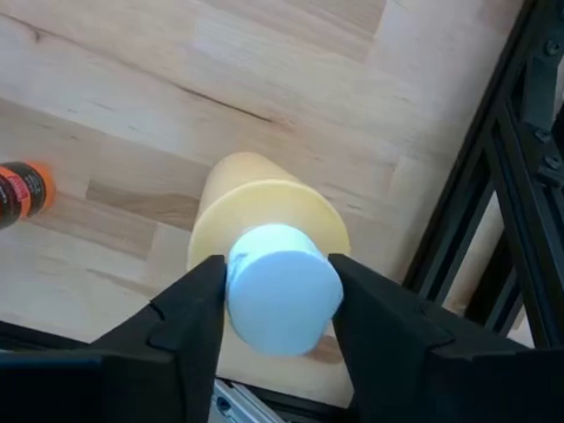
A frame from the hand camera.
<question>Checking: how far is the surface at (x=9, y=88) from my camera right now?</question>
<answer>About 208 mm.</answer>
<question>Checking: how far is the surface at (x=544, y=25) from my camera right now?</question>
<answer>About 227 mm.</answer>
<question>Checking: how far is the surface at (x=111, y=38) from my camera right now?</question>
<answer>About 211 mm.</answer>
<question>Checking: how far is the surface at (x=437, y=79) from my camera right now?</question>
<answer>About 250 mm.</answer>
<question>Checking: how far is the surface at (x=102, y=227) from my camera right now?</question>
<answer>About 234 mm.</answer>
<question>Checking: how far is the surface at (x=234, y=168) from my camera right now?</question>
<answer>About 177 mm.</answer>
